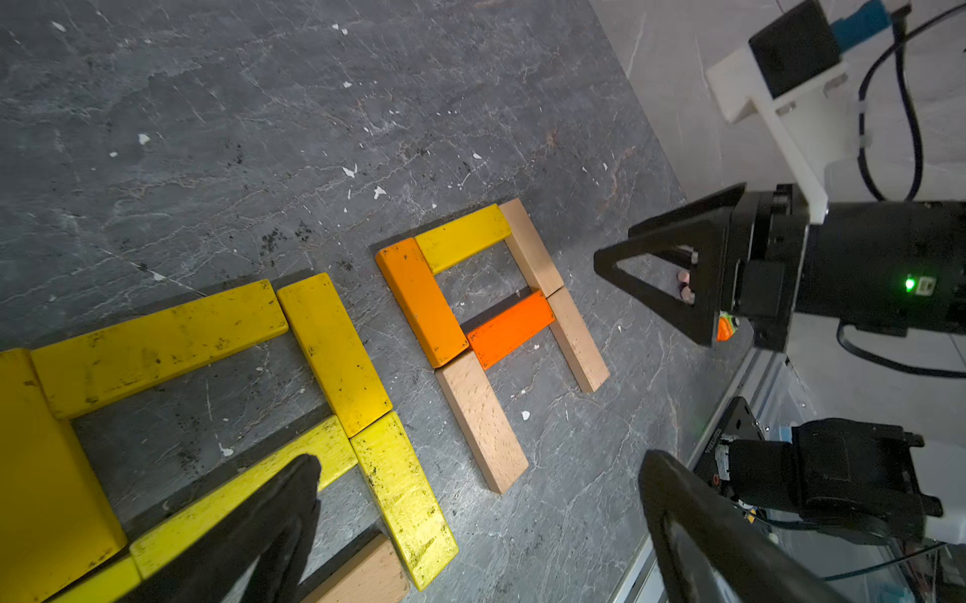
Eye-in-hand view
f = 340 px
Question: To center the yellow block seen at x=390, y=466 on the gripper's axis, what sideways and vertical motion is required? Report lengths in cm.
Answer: Left by 5.3 centimetres and down by 8.9 centimetres.

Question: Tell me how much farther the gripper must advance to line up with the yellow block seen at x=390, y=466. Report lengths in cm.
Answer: 7.0 centimetres.

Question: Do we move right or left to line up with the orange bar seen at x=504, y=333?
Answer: Right.

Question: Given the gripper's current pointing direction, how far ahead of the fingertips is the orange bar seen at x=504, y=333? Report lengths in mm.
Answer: 162 millimetres.

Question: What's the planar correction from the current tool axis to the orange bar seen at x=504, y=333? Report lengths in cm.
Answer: Right by 1.9 centimetres and down by 6.3 centimetres.

